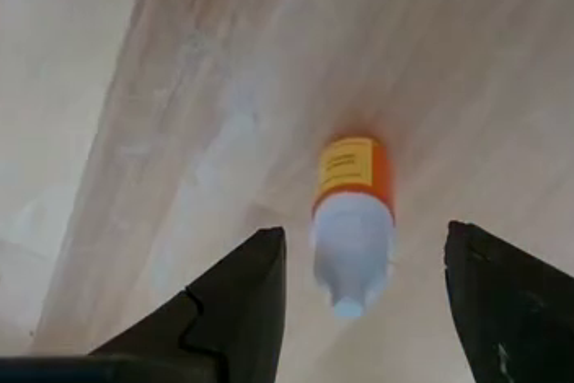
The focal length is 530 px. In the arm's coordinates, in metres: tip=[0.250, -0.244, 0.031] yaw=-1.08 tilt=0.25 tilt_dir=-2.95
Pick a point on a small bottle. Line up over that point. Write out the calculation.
Small bottle: at (353, 212)
Spot straight below the gripper: (361, 230)
Gap right in the image ~ -0.002 m
Gap up in the image ~ 0.001 m
Image right, in the arm's axes = (cos(yaw), sin(yaw)) = (cos(-1.08), sin(-1.08)) = (0.471, -0.882)
Image up, in the arm's axes = (-sin(yaw), cos(yaw)) = (0.882, 0.471)
Move = gap right * image right + gap up * image up = -0.002 * (0.471, -0.882) + 0.001 * (0.882, 0.471) = (0.000, 0.002) m
Goal = tip + move = (0.250, -0.244) + (0.000, 0.002) = (0.250, -0.242) m
Length of the move = sqrt(0.000**2 + 0.002**2) = 0.002 m
Lined up before moving (within 0.02 m)? 0.002 < 0.02, so yes
